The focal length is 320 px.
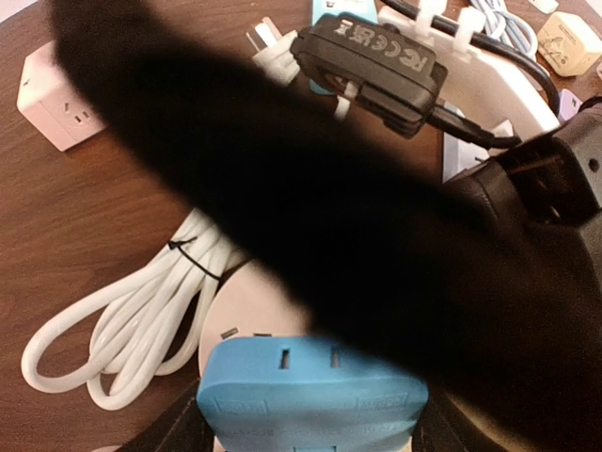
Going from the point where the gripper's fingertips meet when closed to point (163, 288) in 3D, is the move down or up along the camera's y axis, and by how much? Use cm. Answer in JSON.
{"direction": "up", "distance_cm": 2.8}

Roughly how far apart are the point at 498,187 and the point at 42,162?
0.276 metres

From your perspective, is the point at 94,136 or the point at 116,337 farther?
the point at 94,136

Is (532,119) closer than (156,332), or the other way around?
(532,119)

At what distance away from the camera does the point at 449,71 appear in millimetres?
89

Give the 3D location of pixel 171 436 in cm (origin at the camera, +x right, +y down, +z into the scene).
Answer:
(-3.3, 4.9, 6.1)

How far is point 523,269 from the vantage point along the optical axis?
7.4cm

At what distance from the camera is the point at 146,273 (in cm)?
13.2

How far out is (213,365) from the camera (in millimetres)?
76

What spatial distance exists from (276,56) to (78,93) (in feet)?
0.417

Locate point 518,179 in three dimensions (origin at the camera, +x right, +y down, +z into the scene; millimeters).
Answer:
(56, -15, 71)

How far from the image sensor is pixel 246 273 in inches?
5.44

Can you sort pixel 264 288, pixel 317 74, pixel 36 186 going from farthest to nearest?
1. pixel 36 186
2. pixel 264 288
3. pixel 317 74

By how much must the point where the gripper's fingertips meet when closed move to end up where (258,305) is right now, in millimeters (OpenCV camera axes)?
(-23, -22, 42)

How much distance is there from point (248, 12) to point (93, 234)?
0.723 ft

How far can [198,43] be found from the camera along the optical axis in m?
0.214

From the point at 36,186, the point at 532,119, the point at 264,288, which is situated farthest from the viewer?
the point at 36,186

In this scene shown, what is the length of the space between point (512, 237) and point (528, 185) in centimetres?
1.5

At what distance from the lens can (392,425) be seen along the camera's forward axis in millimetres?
77

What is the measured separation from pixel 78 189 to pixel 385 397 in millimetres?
213

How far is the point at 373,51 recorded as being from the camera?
0.283ft

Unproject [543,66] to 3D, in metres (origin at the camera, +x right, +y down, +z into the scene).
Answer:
(0.256, -0.184, 0.246)

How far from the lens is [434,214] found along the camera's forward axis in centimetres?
9.0

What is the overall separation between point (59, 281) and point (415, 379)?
201 millimetres

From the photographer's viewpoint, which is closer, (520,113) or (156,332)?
(520,113)

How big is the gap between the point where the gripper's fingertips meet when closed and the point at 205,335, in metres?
0.057

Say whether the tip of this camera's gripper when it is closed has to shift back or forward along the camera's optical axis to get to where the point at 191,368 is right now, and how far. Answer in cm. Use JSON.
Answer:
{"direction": "forward", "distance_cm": 5.5}
